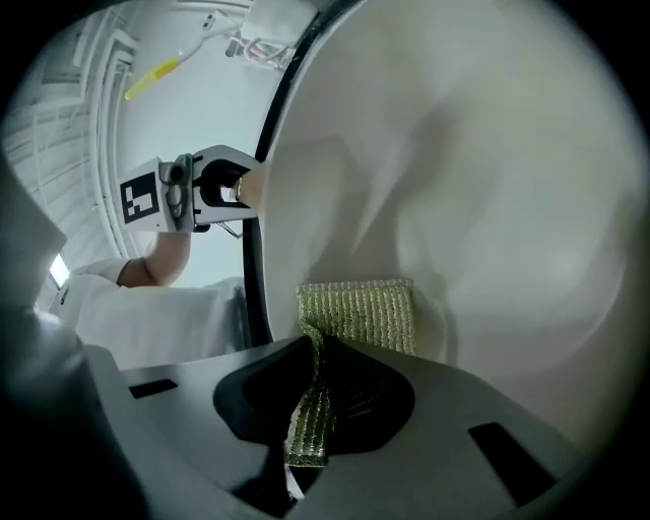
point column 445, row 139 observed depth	3.0 in.
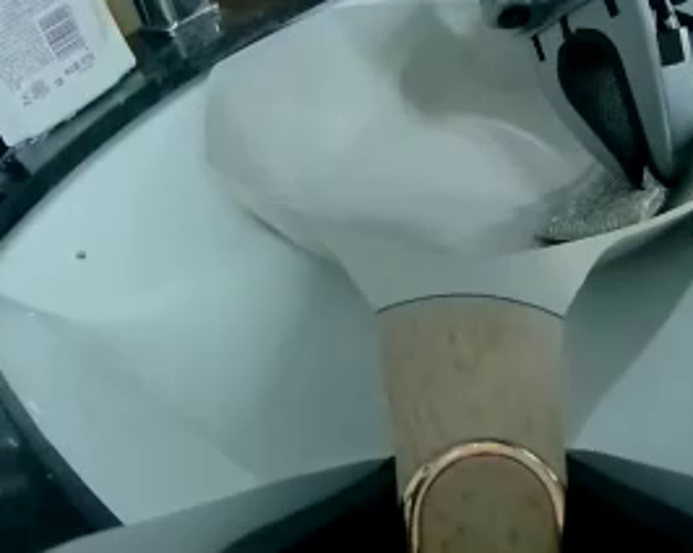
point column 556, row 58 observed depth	7.1 in.
